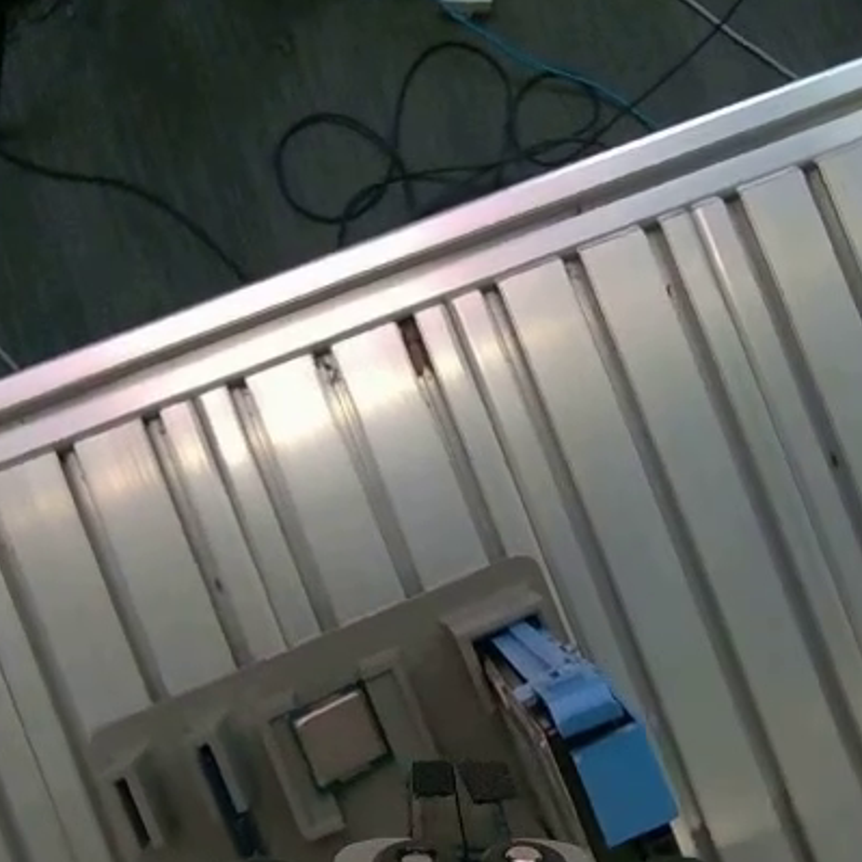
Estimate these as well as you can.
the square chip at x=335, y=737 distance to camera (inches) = 14
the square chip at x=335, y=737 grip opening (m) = 0.03
